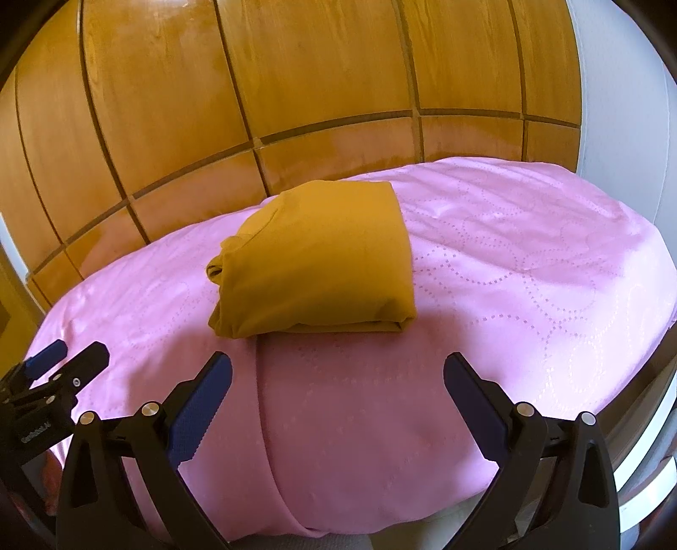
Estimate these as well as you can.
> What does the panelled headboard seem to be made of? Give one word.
Wood
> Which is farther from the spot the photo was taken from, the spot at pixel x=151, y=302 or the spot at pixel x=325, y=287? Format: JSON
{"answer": "spot at pixel x=151, y=302"}
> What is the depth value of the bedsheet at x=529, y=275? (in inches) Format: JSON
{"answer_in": 9.4}
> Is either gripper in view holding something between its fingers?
No, the gripper fingers in the foreground are open and empty.
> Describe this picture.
A folded mustard-yellow cloth lies on a bed with a pink sheet and a panelled headboard, with dark gripper fingers in the foreground.
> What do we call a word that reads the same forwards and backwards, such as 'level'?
A word that reads the same in both directions is called a palindrome.
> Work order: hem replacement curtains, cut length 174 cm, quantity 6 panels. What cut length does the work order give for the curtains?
174 cm
